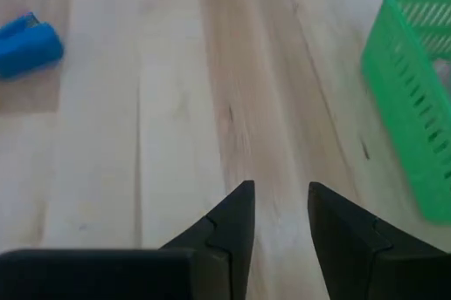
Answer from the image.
If you push the blue stapler at (x=23, y=47) toward the centre of the photo, on which side of it are you, left or right?
Answer: Left
Starting at the middle of the photo, does the path to the green basket at (x=426, y=15) head away from or towards the left border?
Answer: Away from
